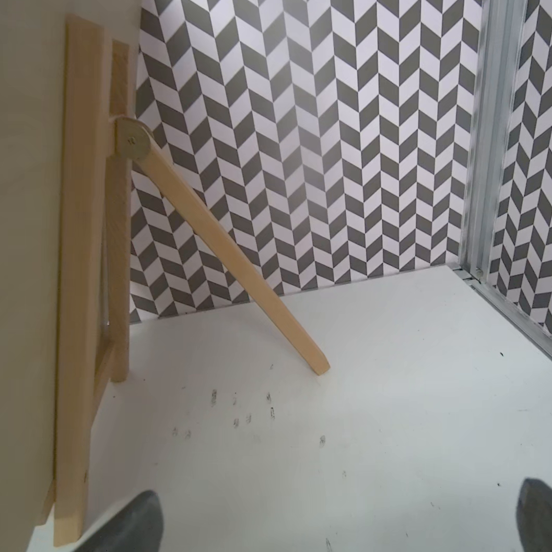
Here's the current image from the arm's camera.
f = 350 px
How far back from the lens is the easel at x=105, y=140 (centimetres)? roughly 17.0 cm
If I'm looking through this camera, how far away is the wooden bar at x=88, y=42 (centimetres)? roughly 14.8 cm
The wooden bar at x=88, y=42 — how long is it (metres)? roughly 0.252 m
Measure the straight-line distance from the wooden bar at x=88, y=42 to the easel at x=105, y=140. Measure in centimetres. roughly 3.7 cm
